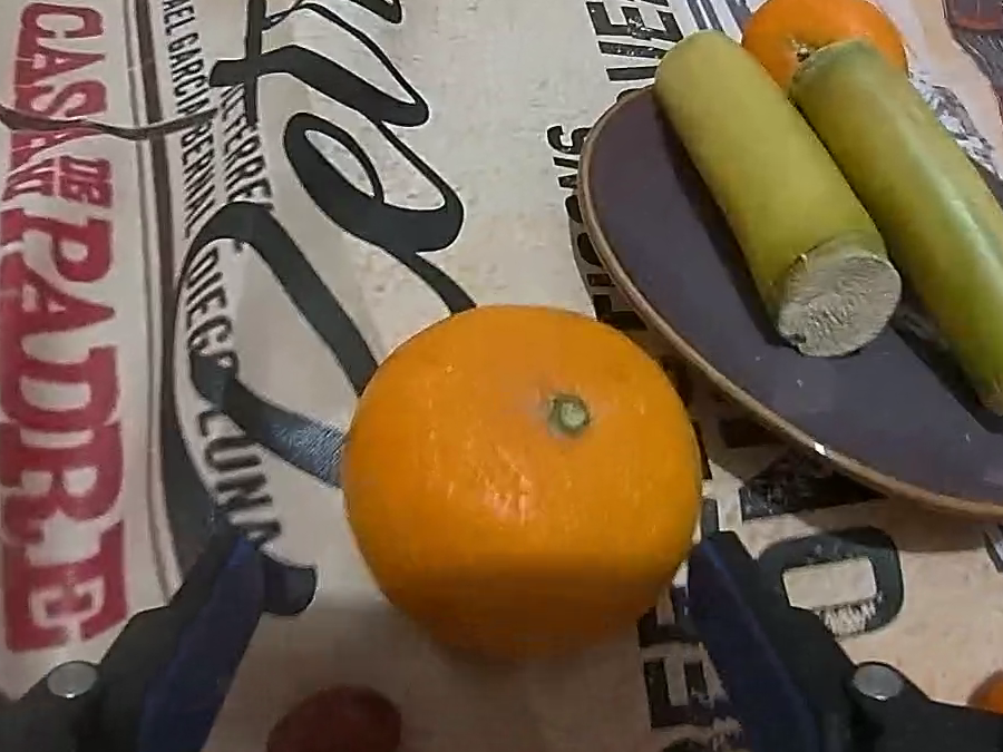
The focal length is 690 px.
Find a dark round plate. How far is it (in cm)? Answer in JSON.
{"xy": [894, 414], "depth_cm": 15.0}
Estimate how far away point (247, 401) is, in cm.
15.0
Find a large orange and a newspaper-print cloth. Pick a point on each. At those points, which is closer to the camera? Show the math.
Large orange: at (522, 455), depth ≈ 10.5 cm
Newspaper-print cloth: at (268, 104), depth ≈ 19.2 cm
Compare the depths: 10.5 < 19.2
Closer: large orange
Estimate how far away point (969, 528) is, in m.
0.144
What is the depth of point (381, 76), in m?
0.218
